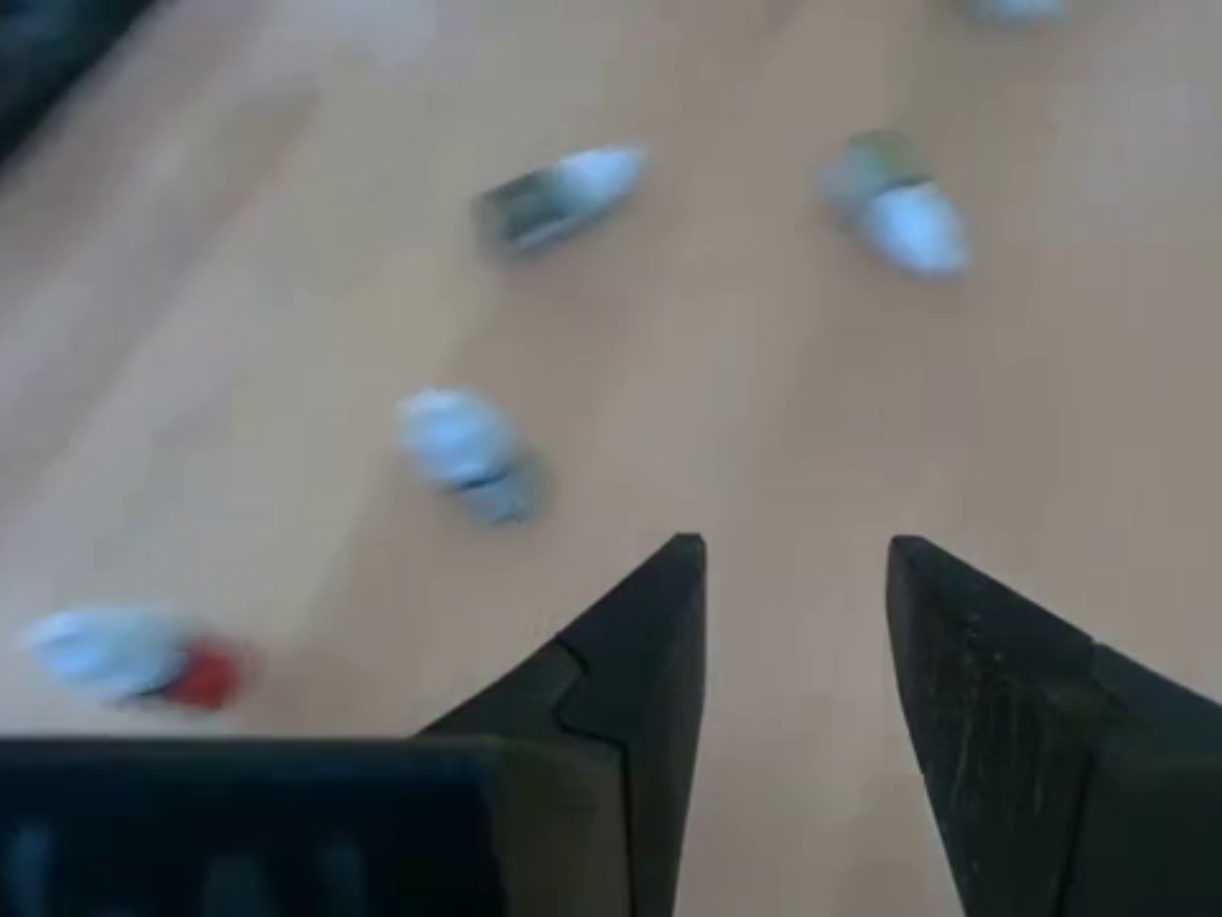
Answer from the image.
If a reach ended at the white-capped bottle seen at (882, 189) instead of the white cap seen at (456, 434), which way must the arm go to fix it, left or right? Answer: left
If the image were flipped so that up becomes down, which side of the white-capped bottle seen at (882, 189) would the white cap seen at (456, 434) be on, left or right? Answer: left
